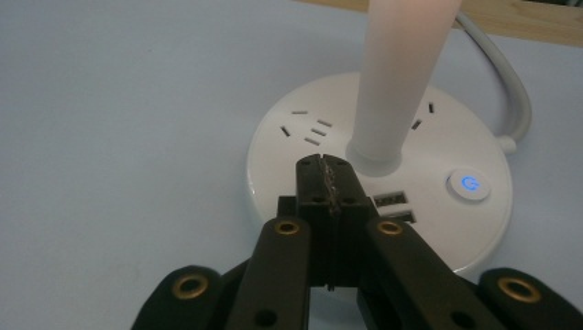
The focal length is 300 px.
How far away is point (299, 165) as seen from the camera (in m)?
0.102

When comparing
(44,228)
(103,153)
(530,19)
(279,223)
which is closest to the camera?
(279,223)

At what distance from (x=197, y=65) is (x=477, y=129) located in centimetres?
18.8

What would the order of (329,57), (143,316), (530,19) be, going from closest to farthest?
(143,316)
(329,57)
(530,19)

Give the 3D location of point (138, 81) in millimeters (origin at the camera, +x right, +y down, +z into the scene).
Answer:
(-111, -60, 216)

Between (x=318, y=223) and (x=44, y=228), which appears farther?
(x=44, y=228)

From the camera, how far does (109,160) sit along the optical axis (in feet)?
0.585

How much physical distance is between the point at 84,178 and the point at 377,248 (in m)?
0.175

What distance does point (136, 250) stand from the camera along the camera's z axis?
0.147 meters

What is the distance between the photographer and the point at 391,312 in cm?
6.3

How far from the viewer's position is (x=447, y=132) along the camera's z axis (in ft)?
0.460

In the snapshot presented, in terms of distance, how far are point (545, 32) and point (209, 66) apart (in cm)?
28.5

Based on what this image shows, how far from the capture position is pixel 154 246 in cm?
14.7

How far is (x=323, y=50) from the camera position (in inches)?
8.90

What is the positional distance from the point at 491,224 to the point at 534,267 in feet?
0.152

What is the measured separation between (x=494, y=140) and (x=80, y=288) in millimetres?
203

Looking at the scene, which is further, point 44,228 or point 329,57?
point 329,57

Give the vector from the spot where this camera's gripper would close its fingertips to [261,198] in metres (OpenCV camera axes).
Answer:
(-0.021, 0.008, 0.015)

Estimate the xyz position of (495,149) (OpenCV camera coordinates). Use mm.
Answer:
(92, -7, 134)

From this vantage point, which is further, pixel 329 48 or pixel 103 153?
pixel 329 48

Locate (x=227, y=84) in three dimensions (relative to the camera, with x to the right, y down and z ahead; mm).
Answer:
(-45, -56, 210)

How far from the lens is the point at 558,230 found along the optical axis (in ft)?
0.475

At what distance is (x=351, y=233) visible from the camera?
77 millimetres

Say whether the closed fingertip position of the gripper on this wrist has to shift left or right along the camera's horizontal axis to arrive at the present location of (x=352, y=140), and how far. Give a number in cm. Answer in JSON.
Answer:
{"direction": "right", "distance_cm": 1.8}

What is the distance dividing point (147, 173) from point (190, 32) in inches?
5.46

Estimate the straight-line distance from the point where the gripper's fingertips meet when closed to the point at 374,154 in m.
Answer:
0.029

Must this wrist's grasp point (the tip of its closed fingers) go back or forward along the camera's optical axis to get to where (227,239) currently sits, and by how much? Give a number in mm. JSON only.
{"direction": "forward", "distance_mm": 35}
